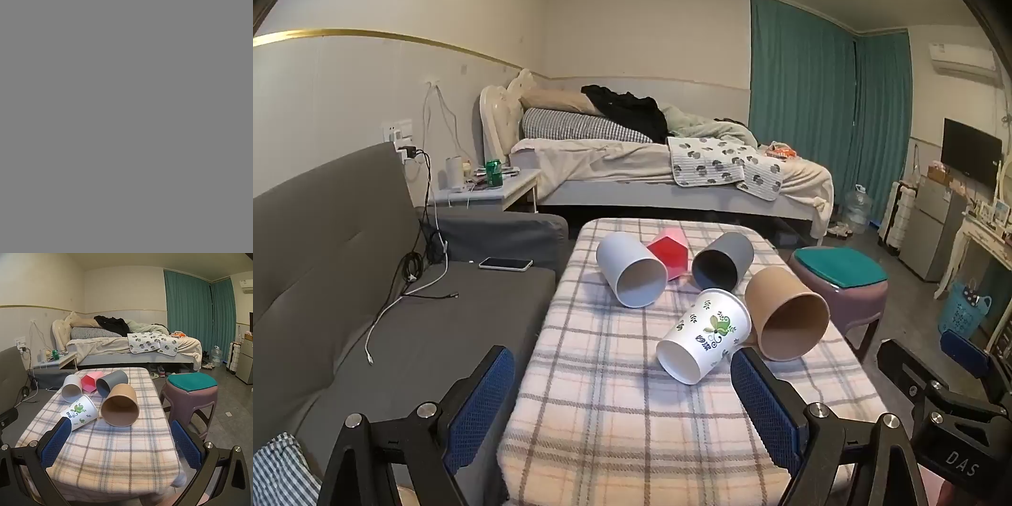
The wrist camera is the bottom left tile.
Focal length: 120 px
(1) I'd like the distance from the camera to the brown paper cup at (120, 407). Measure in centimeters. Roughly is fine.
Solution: 34 cm
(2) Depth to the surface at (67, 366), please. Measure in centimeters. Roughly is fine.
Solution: 135 cm
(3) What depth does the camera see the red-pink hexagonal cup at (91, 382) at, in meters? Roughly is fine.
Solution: 0.42 m
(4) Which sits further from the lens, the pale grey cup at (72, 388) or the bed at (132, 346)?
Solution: the bed
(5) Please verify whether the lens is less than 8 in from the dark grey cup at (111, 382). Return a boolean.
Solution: false
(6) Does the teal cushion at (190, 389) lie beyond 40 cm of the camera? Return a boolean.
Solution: true
